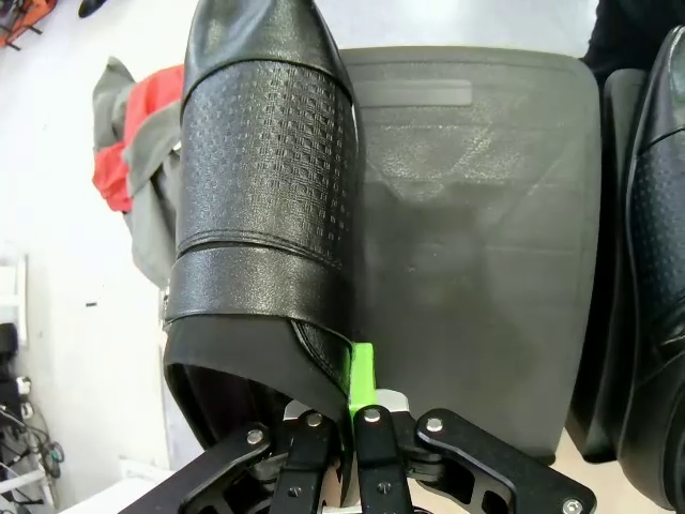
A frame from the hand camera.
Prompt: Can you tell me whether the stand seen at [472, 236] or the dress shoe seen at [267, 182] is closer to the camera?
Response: dress shoe

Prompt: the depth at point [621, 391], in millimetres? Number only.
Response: 174

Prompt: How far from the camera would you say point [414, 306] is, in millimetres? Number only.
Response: 220

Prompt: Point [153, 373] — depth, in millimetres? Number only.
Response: 1412

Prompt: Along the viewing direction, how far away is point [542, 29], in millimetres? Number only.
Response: 1085

